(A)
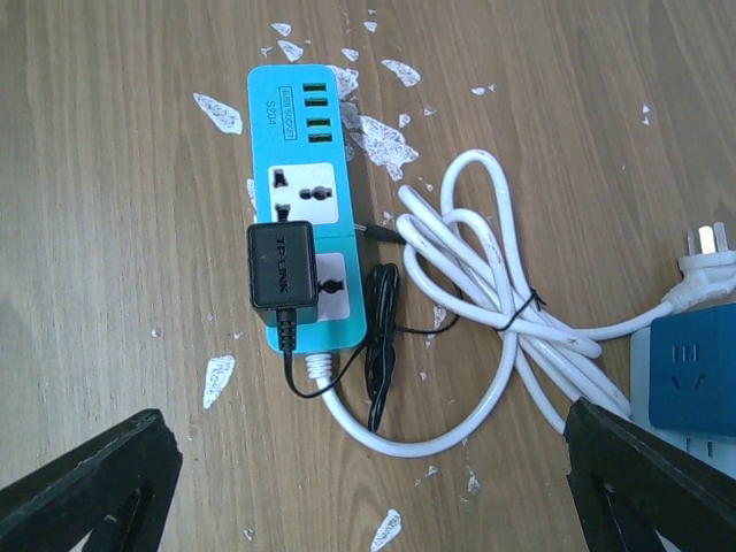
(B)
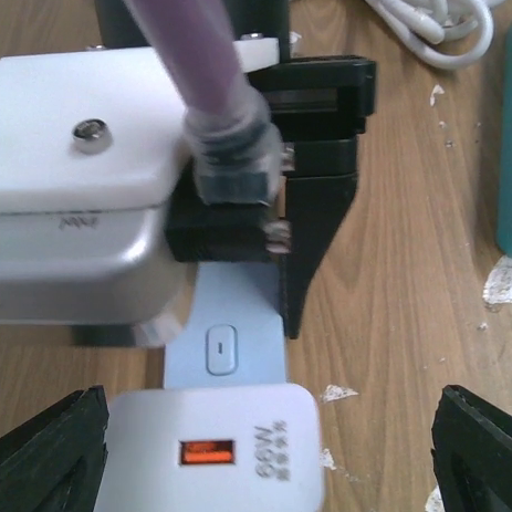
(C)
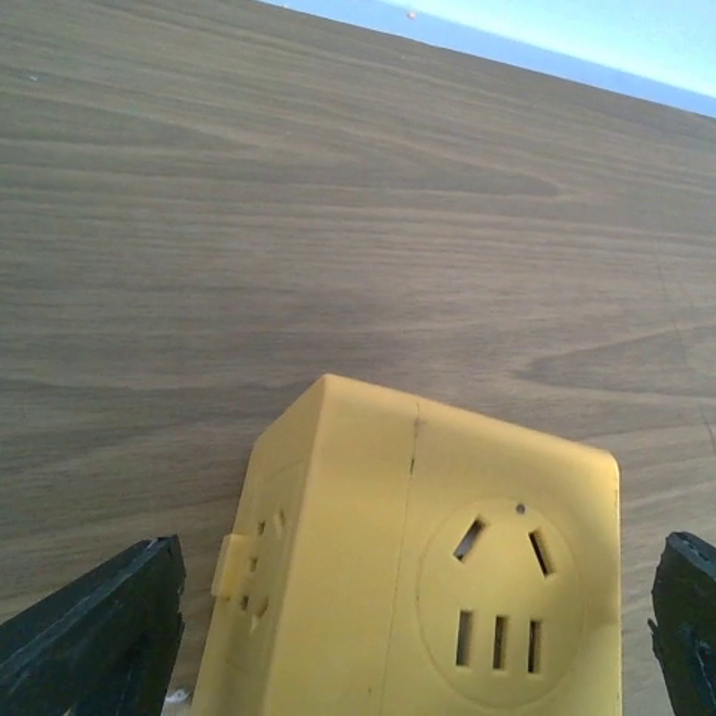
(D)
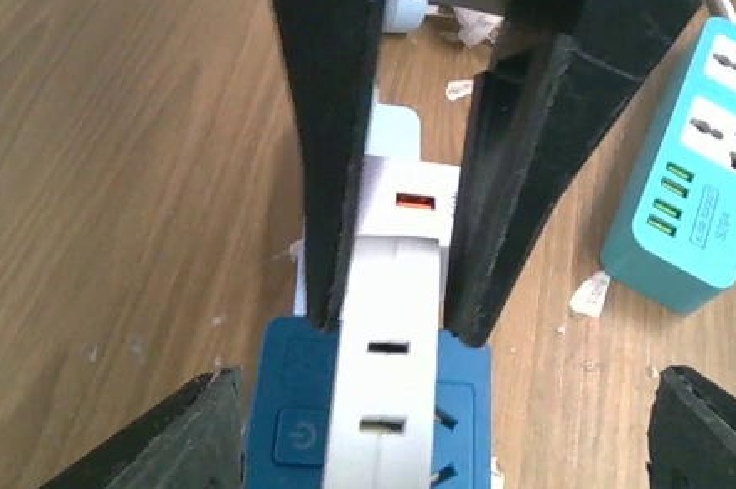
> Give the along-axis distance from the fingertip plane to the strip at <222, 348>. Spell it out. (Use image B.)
Two inches
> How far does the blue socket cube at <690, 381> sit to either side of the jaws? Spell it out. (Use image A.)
Six inches to the right
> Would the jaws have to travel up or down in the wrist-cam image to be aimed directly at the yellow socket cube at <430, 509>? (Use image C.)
Up
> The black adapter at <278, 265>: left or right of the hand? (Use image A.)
Left
